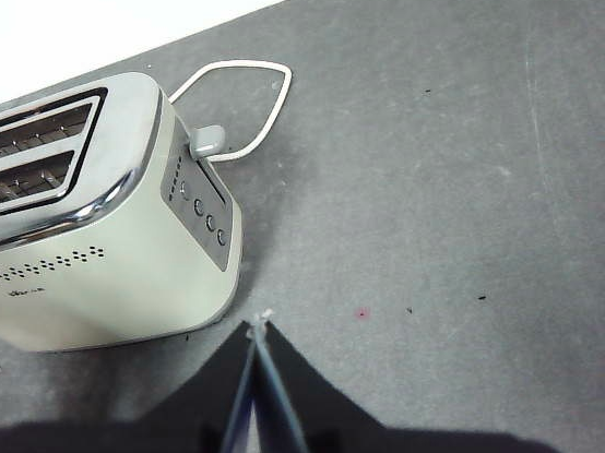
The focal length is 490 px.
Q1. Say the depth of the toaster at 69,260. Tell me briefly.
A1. About 34 centimetres from the camera.

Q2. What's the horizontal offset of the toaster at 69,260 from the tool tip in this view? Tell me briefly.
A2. Probably 13 centimetres to the left.

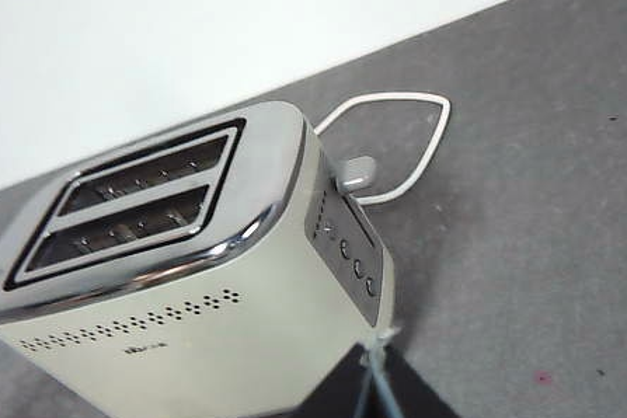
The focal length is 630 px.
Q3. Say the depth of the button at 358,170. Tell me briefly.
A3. About 43 centimetres from the camera.

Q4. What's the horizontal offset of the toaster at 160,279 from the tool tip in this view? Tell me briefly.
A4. Probably 13 centimetres to the left.

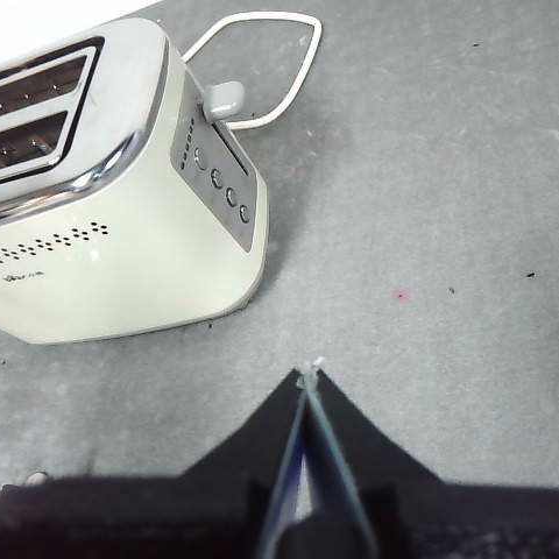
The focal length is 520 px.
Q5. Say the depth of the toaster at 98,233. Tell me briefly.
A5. About 31 centimetres from the camera.

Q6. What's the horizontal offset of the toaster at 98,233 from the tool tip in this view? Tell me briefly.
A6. Probably 13 centimetres to the left.

